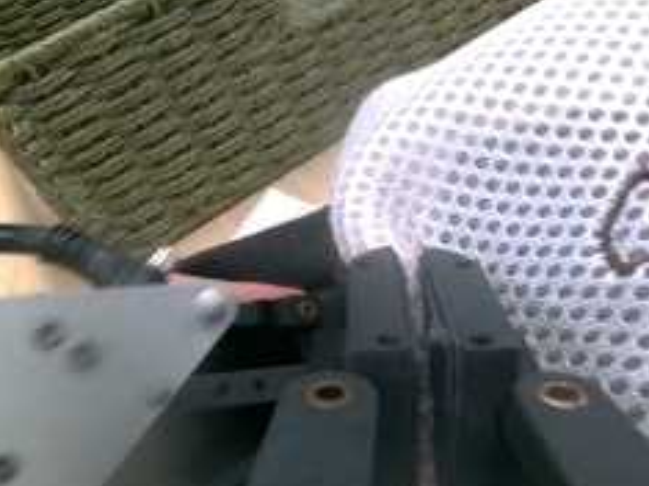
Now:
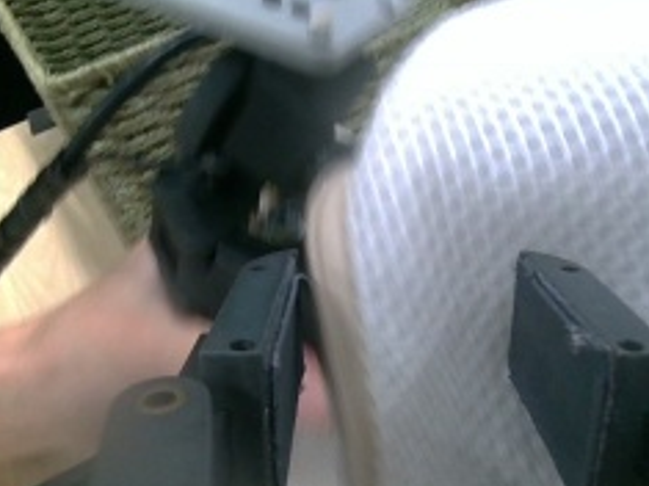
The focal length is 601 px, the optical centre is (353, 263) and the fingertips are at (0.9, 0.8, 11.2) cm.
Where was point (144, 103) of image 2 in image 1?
[76, 94]
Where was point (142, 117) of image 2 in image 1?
[76, 109]
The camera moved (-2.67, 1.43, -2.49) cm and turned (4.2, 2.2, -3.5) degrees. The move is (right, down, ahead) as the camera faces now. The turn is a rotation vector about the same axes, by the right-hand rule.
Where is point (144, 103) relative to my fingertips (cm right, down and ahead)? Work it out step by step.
Same point in image 1: (76, 94)
Lens distortion: small
With the camera's turn undone = (76, 94) rotated by (-4.2, -2.2, 3.5) degrees = (63, 121)
Parallax in x = 63 - 144 = -81 px
Pixels from centre = 63 - 353 = -290 px
Depth = (focal length * move right - pixels from centre * move ahead) / parallax = (601 * (-2.67) - (-290) * (-2.49)) / (-81) = (-1604.67 - 722.1) / (-81) = -2326.77 / (-81) = 28.7 cm
Right of the camera = (x - centre x) * depth / focal length = (144 - 353) * 28.7 / 601 = -10.0 cm
Down from the camera = (y - centre y) * depth / focal length = (103 - 263) * 28.7 / 601 = -7.6 cm
Offset = (right, down, depth) - fingertips = (-10.0, -7.6, 28.7) - (0.9, 0.8, 11.2) = (-10.9, -8.4, 17.5) cm
Between the fingers? no
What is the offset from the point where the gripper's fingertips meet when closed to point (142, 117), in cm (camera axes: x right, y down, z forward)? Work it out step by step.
Same point in image 1: (76, 109)
Lens distortion: small
With the camera's turn undone = (76, 109) rotated by (-4.2, -2.2, 3.5) degrees = (61, 136)
Parallax in x = 61 - 142 = -81 px
Pixels from centre = 61 - 353 = -292 px
Depth = (focal length * move right - pixels from centre * move ahead) / parallax = (601 * (-2.67) - (-292) * (-2.49)) / (-81) = (-1604.67 - 727.08) / (-81) = -2331.75 / (-81) = 28.8 cm
Right of the camera = (x - centre x) * depth / focal length = (142 - 353) * 28.8 / 601 = -10.1 cm
Down from the camera = (y - centre y) * depth / focal length = (117 - 263) * 28.8 / 601 = -7.0 cm
Offset = (right, down, depth) - fingertips = (-10.1, -7.0, 28.8) - (0.9, 0.8, 11.2) = (-11.0, -7.8, 17.6) cm
Between the fingers? no
